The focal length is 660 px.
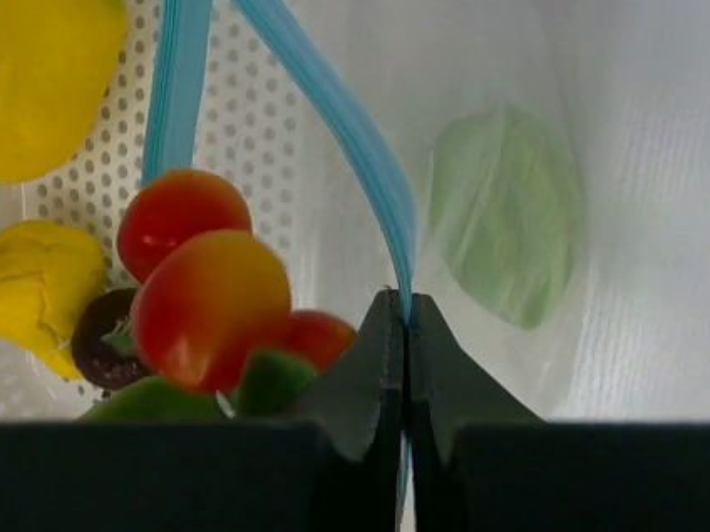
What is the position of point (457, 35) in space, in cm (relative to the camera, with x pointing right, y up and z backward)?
(4.6, 10.3, -28.3)

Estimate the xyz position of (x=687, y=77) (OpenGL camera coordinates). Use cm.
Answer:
(13.8, 7.8, -25.7)

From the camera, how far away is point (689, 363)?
0.29 metres

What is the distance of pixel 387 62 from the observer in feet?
0.96

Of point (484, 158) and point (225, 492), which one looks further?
point (484, 158)

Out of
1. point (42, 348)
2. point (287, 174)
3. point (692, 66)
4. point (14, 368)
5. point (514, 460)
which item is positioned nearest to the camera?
point (514, 460)

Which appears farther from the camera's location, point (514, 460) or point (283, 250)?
point (283, 250)

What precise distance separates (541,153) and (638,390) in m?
0.12

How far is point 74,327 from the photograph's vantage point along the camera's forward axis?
1.163 feet

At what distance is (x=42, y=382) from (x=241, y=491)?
1.410ft

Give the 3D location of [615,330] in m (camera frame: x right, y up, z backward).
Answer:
(0.120, -0.030, -0.296)

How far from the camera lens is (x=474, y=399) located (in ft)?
0.28

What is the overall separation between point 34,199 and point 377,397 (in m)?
0.35

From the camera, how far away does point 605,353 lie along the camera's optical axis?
0.30 metres

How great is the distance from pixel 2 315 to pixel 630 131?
30.9 cm

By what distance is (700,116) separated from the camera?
0.26 meters

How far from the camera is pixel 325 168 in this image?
0.32 meters

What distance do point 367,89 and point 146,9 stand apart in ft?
0.41

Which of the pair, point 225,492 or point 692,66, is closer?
point 225,492

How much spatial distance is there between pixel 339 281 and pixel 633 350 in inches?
5.71

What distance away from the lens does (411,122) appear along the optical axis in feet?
0.96

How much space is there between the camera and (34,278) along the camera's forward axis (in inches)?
13.20

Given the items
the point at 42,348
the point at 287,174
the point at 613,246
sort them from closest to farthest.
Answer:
the point at 613,246, the point at 287,174, the point at 42,348
